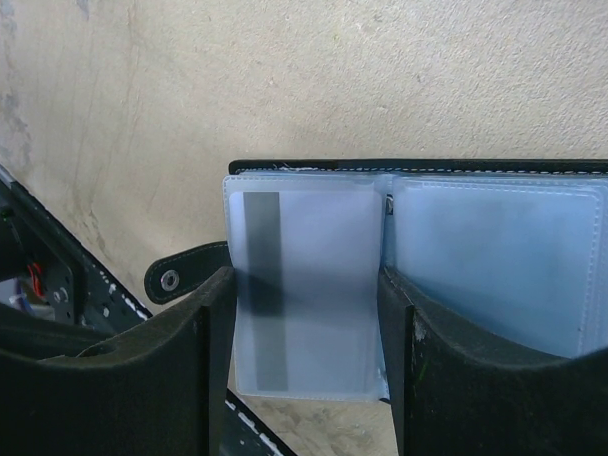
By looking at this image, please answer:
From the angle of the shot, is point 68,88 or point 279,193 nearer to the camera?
point 279,193

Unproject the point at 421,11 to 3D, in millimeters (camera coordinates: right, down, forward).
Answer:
(36, -67, 121)

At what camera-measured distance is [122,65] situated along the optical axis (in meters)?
0.221

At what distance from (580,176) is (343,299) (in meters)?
0.084

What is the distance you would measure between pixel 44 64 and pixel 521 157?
0.308m

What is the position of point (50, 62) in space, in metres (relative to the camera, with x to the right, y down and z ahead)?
(-0.173, -0.113, 0.270)

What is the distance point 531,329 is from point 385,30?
0.105 meters

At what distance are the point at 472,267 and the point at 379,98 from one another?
0.065 m

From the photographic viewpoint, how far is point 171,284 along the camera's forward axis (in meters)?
0.164

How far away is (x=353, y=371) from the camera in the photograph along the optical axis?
156mm

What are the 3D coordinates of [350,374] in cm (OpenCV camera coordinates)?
(1.9, 5.9, 15.6)

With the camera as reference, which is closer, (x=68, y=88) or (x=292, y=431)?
(x=292, y=431)

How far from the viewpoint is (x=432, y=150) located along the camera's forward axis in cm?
13.0

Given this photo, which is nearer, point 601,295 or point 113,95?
point 601,295

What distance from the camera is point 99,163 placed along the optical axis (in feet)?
0.878

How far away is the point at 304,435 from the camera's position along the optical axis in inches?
8.40

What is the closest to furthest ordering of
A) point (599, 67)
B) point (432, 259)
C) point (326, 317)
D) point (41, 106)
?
1. point (599, 67)
2. point (432, 259)
3. point (326, 317)
4. point (41, 106)

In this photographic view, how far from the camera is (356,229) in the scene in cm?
13.8

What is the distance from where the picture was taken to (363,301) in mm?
146

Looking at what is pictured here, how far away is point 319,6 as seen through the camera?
141 mm

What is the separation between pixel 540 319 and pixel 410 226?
0.155 feet

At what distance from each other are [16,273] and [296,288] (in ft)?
1.084

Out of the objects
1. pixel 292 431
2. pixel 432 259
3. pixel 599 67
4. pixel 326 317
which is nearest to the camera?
pixel 599 67
